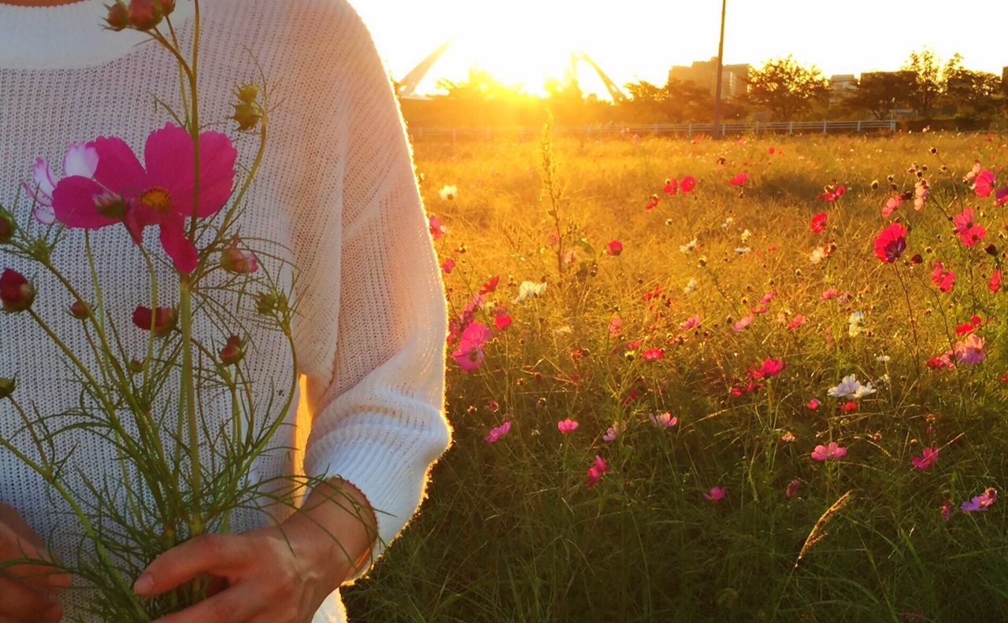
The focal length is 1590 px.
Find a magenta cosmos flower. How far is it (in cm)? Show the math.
Location: (151, 188)
Opposite edges: (53, 206), (234, 172)
Apparent size = √((234 - 53)² + (206 - 172)²) = 184 px
Real size ≈ 8.0 cm
Distance = focal length · real size / apparent size = 1590 · 8.0 / 184 = 69.1 cm
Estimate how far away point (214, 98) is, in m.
1.023
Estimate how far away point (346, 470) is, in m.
0.954
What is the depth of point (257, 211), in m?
1.014
